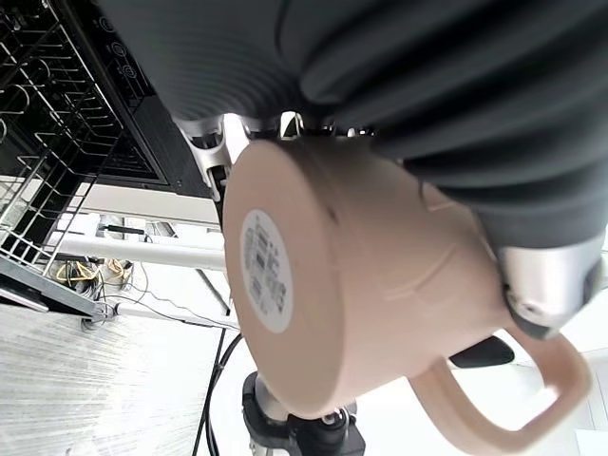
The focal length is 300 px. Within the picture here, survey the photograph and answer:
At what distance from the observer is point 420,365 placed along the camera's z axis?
9.1 cm

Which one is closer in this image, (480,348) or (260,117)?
(260,117)

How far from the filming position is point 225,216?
124mm

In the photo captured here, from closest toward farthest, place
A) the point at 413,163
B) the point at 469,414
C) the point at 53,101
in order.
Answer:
1. the point at 413,163
2. the point at 469,414
3. the point at 53,101

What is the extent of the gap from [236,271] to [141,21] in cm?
8.2

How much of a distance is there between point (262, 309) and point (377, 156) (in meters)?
0.07

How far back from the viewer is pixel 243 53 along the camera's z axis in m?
0.07

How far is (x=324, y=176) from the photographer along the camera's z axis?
0.08 metres

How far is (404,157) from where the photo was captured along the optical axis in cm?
6.9

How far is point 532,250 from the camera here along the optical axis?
0.229 ft

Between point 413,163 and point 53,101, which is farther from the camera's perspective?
point 53,101

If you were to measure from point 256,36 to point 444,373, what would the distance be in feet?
0.35

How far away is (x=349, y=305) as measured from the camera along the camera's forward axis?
7.5cm

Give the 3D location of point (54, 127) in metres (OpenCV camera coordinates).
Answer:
(-0.433, -0.198, 0.508)

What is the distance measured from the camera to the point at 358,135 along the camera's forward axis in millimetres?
103

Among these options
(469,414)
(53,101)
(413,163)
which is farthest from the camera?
(53,101)

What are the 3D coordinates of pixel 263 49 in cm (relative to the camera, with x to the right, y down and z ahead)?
(-1.0, -4.3, 6.6)

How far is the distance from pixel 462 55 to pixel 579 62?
0.02m

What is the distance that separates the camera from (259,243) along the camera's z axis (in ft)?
0.34

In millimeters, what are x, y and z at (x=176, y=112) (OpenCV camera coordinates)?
(-45, -45, 101)

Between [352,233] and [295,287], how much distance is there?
26mm

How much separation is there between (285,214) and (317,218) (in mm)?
15
